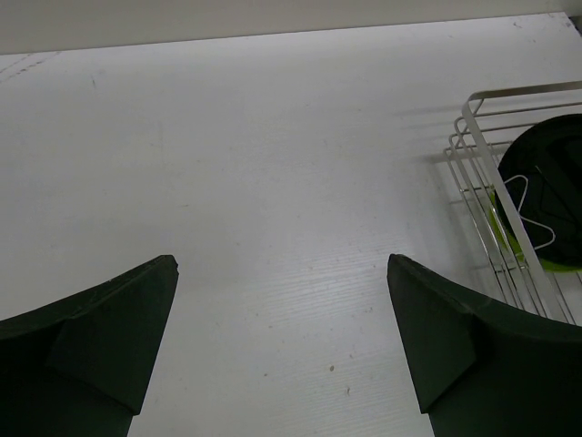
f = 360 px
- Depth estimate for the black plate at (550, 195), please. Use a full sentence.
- The black plate at (550, 195) is at a depth of 37 centimetres.
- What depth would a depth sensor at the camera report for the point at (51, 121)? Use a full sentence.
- The point at (51, 121) has a depth from the camera of 46 centimetres.
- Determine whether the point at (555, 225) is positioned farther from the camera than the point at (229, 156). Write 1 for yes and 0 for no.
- 0
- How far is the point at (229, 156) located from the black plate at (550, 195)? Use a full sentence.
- The distance from the point at (229, 156) to the black plate at (550, 195) is 37 centimetres.
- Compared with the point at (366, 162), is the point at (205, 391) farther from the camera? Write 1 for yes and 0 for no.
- 0
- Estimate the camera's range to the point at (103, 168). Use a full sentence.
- In this image, the depth of the point at (103, 168) is roughly 44 centimetres.
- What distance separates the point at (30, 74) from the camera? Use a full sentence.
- From the lens, the point at (30, 74) is about 49 centimetres away.
